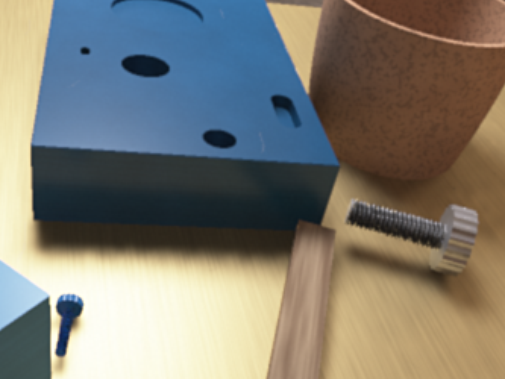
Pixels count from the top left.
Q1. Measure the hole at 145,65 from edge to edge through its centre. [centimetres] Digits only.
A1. 2.2

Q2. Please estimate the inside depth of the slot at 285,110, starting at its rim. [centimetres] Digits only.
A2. 0.6

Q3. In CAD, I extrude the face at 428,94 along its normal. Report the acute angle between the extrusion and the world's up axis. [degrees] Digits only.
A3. 86

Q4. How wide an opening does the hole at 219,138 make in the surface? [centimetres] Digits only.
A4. 1.4

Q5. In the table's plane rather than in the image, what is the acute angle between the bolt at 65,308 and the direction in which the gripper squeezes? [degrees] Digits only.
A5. 87

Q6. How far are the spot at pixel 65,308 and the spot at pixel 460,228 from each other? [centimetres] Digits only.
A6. 15.4

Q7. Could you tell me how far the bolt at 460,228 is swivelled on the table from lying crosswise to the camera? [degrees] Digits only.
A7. 12

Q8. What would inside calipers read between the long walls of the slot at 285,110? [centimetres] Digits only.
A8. 1.0

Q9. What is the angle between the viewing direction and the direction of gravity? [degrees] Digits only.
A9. 55

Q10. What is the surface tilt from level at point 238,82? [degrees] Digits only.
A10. 0

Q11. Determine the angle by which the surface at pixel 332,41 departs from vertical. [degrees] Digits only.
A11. 3

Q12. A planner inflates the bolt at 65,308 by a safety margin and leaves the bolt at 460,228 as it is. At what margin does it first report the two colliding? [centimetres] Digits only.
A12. 11.3

